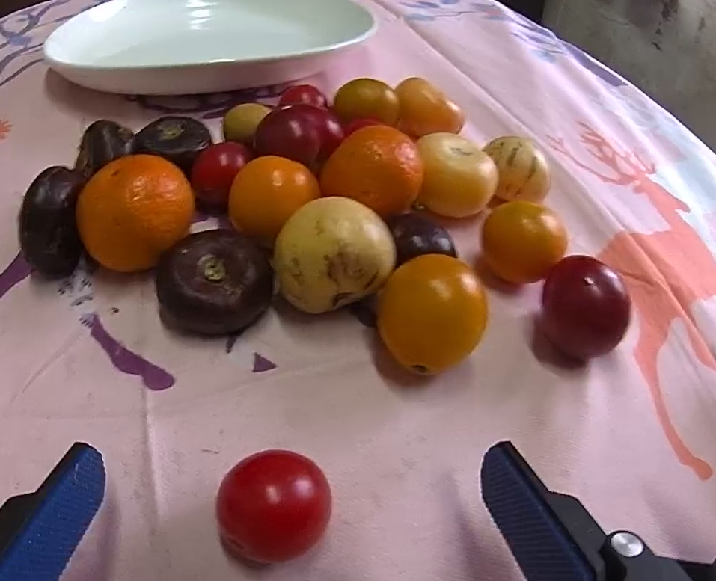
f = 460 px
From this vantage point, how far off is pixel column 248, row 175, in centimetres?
around 17.0 cm
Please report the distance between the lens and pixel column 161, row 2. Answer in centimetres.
around 35.0 cm
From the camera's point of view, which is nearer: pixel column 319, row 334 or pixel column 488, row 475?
pixel column 488, row 475
